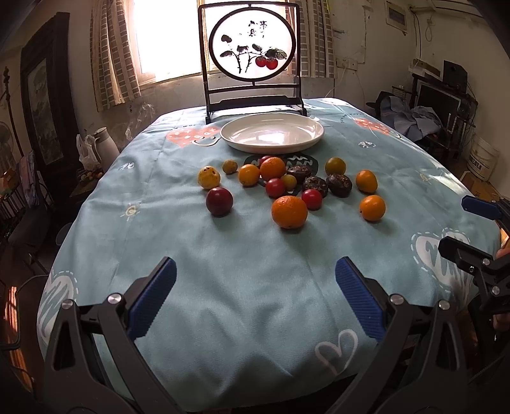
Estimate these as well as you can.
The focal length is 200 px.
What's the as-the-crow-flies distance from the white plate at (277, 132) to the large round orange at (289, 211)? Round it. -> 33 centimeters
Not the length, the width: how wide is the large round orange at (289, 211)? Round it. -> 5 centimeters
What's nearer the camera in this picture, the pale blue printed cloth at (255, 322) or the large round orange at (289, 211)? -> the pale blue printed cloth
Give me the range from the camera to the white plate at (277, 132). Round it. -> 49 centimeters
